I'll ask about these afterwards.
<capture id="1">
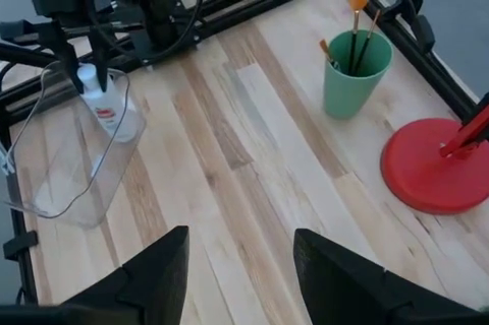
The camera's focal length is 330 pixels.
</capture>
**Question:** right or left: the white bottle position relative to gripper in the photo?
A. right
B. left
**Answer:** B. left

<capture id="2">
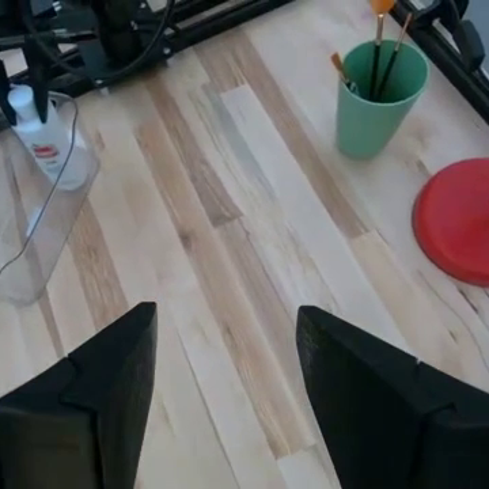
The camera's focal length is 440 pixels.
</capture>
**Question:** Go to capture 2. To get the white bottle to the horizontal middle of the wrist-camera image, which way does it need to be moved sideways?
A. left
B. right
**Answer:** B. right

